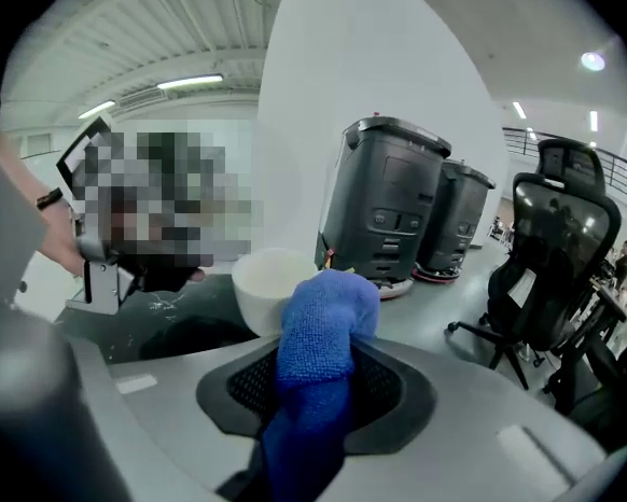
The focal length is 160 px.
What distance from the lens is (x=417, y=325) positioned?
846 mm

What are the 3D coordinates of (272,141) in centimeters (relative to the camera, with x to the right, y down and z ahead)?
(-13.1, -34.2, 45.0)

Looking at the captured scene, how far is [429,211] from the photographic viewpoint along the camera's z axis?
2.639ft

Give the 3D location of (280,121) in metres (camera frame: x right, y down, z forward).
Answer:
(-0.104, -0.400, 0.424)

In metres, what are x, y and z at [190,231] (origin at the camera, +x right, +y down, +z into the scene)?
(-0.099, -0.016, 0.113)

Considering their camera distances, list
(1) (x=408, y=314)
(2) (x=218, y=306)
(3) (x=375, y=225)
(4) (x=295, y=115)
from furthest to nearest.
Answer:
(1) (x=408, y=314)
(3) (x=375, y=225)
(4) (x=295, y=115)
(2) (x=218, y=306)

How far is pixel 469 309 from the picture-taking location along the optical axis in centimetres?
96.3

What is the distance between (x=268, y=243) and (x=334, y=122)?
1.599 feet

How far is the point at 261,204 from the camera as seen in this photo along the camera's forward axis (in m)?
0.539

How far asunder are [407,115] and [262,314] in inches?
63.03

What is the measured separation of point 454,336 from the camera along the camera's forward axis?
2.483ft

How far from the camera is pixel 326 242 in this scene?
1.096 meters

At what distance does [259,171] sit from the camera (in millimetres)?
489

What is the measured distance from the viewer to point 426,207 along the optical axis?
0.780 m

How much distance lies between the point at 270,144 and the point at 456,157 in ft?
6.526

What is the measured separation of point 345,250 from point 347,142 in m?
0.594

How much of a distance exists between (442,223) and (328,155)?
110.1 centimetres

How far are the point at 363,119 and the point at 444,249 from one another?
113.3 cm

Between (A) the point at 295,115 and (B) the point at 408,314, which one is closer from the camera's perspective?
(A) the point at 295,115

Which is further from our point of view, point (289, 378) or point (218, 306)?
point (218, 306)

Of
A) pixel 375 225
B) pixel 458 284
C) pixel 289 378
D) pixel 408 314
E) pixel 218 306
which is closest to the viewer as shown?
pixel 289 378

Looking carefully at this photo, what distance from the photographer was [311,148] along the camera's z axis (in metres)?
0.479

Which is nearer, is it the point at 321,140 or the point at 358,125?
the point at 321,140
